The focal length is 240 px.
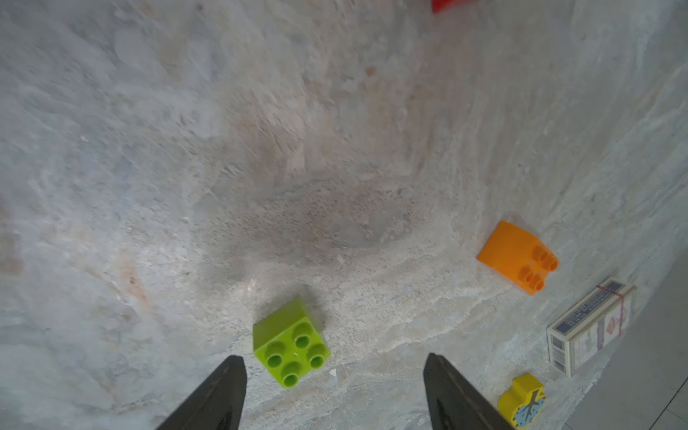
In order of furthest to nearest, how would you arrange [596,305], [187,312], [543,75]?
[596,305], [543,75], [187,312]

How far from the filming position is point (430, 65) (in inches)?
4.96

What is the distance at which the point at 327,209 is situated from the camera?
0.13 meters

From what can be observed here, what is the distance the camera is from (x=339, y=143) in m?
0.12

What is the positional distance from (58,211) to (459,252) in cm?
21.7

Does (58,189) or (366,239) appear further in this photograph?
(366,239)

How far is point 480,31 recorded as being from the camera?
5.09 inches

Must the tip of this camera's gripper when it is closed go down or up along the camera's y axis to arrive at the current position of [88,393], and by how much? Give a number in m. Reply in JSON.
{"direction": "down", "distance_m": 0.028}

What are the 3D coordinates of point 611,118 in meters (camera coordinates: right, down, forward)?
(0.209, -0.077, 0.182)

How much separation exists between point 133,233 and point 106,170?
0.085 feet

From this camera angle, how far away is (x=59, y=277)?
0.10 m

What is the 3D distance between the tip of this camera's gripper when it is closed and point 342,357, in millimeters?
80

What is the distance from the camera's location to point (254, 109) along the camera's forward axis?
0.11 meters

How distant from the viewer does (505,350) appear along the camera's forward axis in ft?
0.75

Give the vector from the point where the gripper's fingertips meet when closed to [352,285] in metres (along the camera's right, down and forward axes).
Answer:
(0.011, -0.017, 0.057)

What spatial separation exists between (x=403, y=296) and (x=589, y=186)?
18.2cm

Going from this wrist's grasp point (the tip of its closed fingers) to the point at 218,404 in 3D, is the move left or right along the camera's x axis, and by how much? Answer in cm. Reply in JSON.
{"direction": "left", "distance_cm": 3.5}

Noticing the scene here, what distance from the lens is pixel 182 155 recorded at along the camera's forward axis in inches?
4.10

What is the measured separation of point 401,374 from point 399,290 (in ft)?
0.24

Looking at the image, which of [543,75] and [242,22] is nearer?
[242,22]

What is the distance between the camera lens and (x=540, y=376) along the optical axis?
27.0 cm

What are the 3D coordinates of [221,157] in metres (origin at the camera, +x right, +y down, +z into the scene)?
(-0.051, -0.029, 0.109)

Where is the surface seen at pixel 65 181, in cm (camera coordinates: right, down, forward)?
(-10.6, -1.7, 9.5)

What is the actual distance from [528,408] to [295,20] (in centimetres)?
37.1

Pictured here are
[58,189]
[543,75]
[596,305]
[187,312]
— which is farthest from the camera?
[596,305]

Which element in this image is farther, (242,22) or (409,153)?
(409,153)

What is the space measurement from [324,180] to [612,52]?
21.5 centimetres
